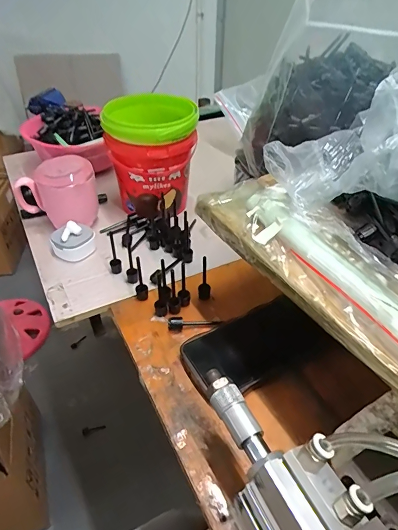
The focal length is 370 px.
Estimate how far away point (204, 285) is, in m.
0.436
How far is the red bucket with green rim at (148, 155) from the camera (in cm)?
56.9
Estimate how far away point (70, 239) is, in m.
0.493
